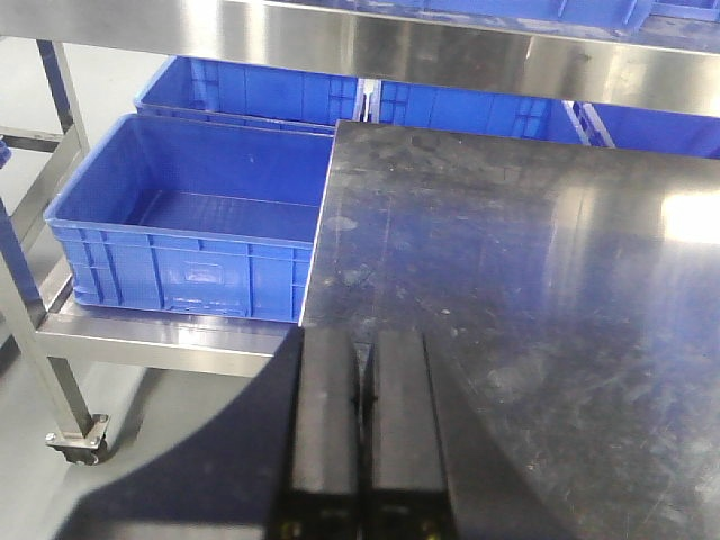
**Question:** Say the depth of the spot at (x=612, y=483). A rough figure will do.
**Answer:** 285 mm or so.

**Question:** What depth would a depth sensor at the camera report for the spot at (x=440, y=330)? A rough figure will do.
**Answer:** The camera is 357 mm from the spot at (x=440, y=330).

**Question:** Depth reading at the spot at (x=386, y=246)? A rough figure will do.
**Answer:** 418 mm.

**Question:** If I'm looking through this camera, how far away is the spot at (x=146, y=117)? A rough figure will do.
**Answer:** It's roughly 1045 mm from the lens.

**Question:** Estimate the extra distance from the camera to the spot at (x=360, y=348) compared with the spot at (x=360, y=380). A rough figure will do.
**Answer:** It's 219 mm farther away.

